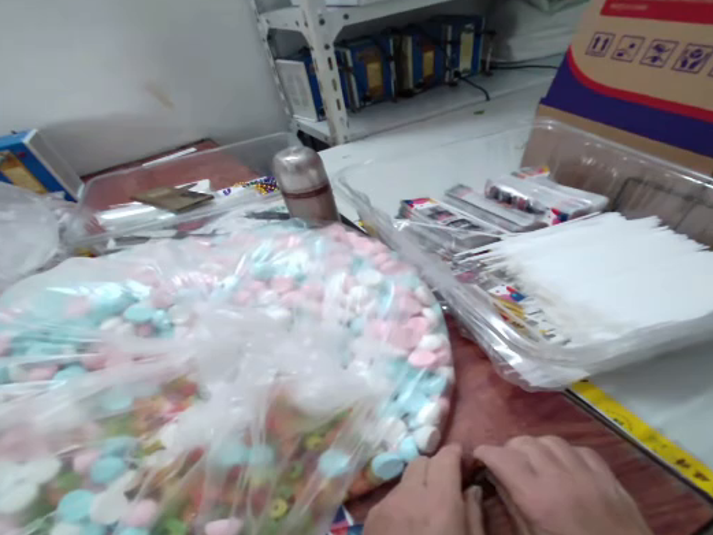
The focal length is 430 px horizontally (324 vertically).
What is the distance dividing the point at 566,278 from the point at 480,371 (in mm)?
154

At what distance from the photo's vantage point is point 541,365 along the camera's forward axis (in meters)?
0.294

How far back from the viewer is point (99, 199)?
31.58 inches

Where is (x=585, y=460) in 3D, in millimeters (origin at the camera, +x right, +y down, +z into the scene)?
(163, 184, 325)

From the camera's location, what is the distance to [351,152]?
0.905 meters

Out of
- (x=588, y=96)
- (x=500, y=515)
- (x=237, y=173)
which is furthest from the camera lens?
(x=237, y=173)

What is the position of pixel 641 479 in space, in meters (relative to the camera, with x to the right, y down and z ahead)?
(0.218, 0.217, 0.353)

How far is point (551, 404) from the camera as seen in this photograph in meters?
0.407

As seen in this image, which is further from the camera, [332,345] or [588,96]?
[588,96]

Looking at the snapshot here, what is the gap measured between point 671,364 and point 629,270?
127 mm

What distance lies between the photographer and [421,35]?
103.9 centimetres

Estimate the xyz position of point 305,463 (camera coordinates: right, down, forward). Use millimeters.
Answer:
(-44, 214, 356)

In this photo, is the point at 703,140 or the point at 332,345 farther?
the point at 703,140

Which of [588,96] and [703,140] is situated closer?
[703,140]

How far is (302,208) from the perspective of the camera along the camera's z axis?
0.548 metres

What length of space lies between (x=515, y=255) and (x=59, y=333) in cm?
49.4

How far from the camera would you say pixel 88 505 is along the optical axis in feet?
1.017

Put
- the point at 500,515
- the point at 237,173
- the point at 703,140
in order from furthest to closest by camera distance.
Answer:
the point at 237,173, the point at 703,140, the point at 500,515

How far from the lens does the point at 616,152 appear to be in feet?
1.826

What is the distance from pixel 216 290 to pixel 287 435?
0.196 metres

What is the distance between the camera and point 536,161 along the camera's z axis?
66.6cm

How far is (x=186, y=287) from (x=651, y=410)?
0.459 m

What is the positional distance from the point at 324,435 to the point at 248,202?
0.524 metres
